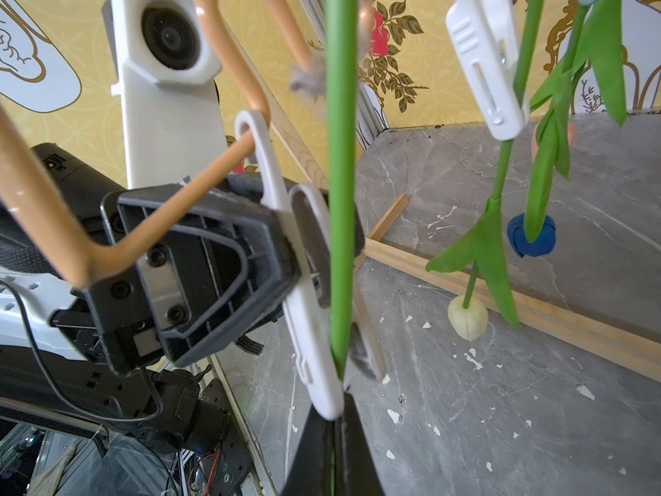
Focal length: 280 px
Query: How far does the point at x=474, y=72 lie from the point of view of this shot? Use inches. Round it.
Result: 5 inches
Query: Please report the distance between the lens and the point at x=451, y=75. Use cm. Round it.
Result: 61 centimeters
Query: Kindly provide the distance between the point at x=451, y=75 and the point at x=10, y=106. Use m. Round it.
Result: 0.81 meters
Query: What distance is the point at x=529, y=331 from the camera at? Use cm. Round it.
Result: 32 centimeters
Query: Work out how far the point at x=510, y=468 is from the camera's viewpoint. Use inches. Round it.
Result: 10 inches
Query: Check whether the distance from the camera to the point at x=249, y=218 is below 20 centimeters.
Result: yes
